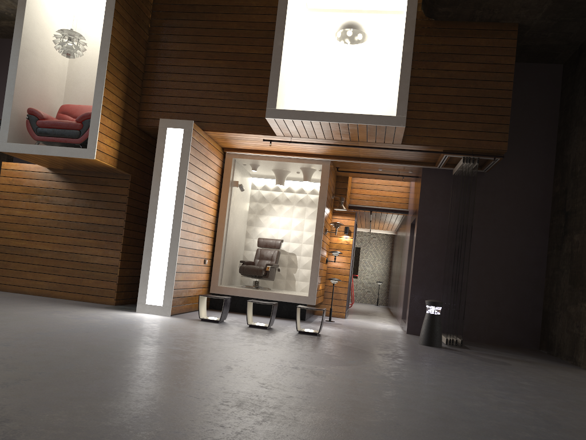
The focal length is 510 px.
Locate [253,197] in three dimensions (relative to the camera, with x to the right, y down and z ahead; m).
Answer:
(-0.87, -1.05, 11.28)

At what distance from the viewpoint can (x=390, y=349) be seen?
6783mm

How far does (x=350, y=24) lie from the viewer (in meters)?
7.73

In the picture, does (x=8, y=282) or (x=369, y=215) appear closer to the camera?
(x=8, y=282)

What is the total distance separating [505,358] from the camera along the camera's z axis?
7.19 m

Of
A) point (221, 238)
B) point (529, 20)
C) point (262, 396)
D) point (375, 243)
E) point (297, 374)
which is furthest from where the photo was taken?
point (375, 243)

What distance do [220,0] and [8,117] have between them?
3.89m

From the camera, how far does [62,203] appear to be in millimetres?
8766

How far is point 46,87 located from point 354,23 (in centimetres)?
516

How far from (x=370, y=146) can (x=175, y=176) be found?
3.17 meters

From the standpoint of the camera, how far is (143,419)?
2.82 meters

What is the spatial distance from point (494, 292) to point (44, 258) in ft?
25.8

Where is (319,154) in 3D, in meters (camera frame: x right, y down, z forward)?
(0.48, -1.66, 9.26)

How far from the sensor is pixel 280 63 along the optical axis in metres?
7.38

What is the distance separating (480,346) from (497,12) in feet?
17.1

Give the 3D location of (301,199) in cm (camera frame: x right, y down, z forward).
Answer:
(19, -100, 1112)

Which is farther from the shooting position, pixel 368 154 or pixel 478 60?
pixel 368 154

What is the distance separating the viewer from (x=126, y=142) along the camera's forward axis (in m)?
8.35

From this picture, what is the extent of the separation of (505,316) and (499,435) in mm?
6110

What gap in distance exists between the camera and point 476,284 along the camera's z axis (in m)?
9.01

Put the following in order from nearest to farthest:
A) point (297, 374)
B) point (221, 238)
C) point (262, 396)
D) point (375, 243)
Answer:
point (262, 396)
point (297, 374)
point (221, 238)
point (375, 243)

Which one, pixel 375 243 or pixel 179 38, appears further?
pixel 375 243

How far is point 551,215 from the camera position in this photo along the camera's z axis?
883 centimetres
